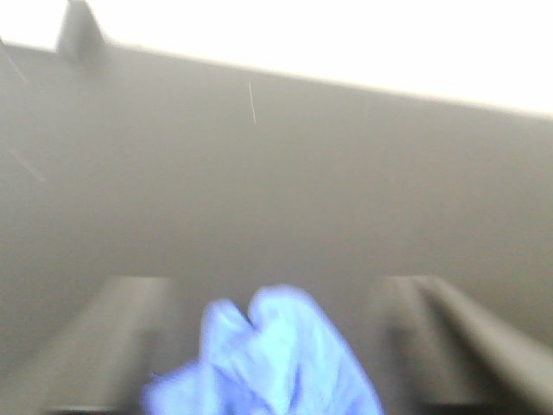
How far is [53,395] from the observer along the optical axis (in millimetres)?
68

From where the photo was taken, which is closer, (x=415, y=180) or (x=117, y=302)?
(x=117, y=302)

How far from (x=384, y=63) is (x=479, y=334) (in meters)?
0.66

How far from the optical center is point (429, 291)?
0.330ft

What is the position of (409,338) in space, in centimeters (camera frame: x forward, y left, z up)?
(9.4, -2.9, -3.2)

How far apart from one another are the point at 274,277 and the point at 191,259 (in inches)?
3.87

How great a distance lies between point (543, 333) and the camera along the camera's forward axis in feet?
1.52

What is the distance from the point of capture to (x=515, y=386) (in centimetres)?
6.7

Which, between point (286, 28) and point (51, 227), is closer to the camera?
point (51, 227)

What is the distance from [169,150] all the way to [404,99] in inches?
16.80

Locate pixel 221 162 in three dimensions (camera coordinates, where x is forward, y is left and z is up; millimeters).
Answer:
(618, 79, 44)

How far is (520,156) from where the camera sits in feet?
2.29

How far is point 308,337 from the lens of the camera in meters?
0.42

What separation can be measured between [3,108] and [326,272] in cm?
56.2

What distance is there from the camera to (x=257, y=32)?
27.24 inches

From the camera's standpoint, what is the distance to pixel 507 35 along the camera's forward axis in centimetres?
62.2

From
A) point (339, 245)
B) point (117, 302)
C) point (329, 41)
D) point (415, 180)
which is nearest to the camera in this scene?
point (117, 302)

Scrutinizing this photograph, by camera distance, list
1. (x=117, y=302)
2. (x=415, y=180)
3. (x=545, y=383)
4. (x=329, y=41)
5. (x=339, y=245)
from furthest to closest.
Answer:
(x=329, y=41), (x=415, y=180), (x=339, y=245), (x=117, y=302), (x=545, y=383)

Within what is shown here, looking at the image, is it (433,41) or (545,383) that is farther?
(433,41)

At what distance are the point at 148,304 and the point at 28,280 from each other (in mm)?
435

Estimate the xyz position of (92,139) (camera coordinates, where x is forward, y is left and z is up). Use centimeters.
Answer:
(63.3, 27.2, 7.8)

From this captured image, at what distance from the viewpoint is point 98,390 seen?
71 millimetres

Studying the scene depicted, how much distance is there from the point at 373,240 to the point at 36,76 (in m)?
0.62
